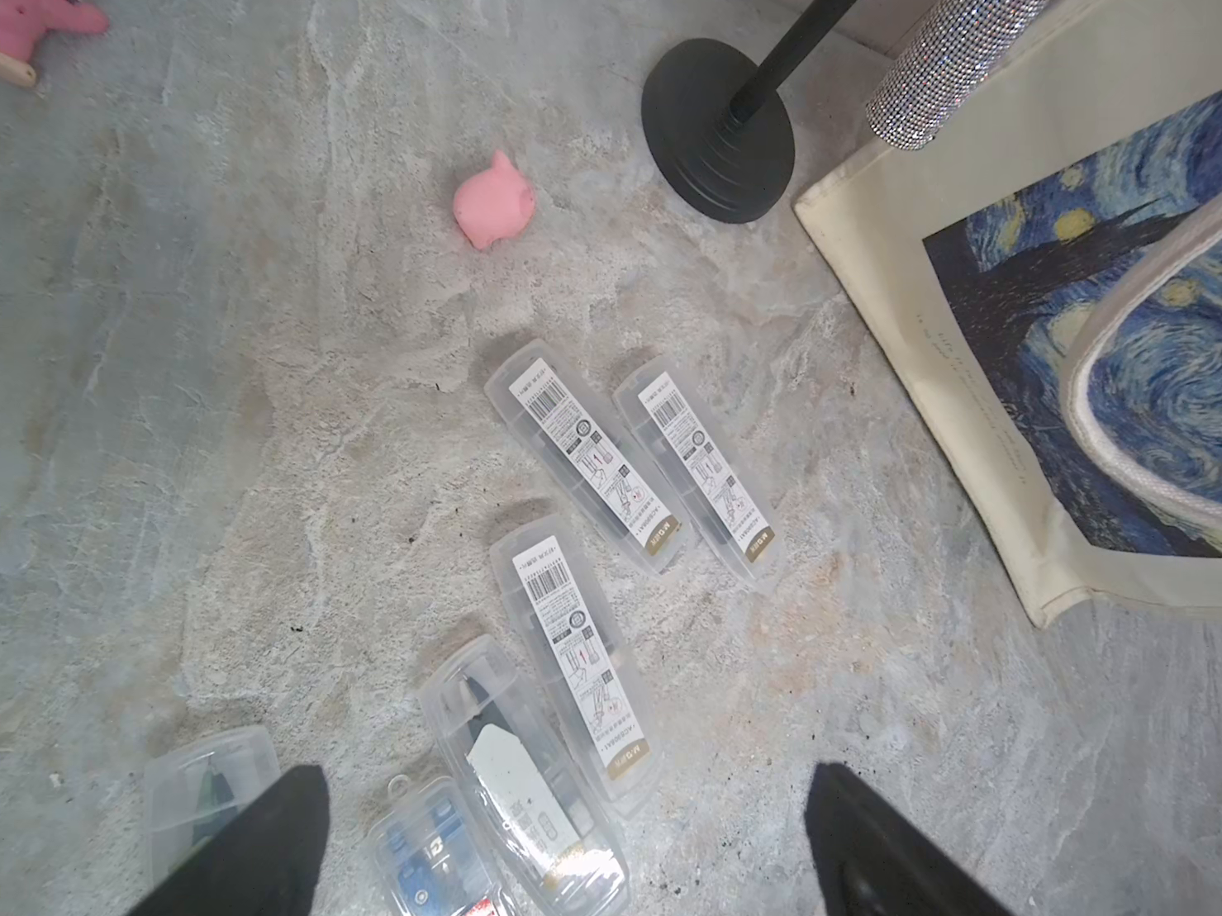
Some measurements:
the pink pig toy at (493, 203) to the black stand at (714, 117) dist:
17 cm.
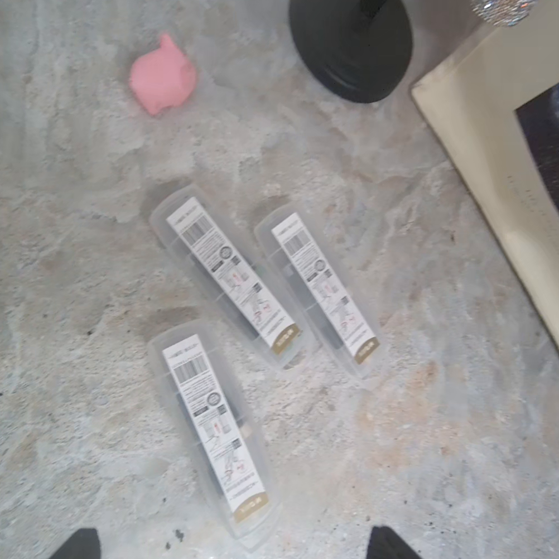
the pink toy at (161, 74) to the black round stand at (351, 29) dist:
17 cm.
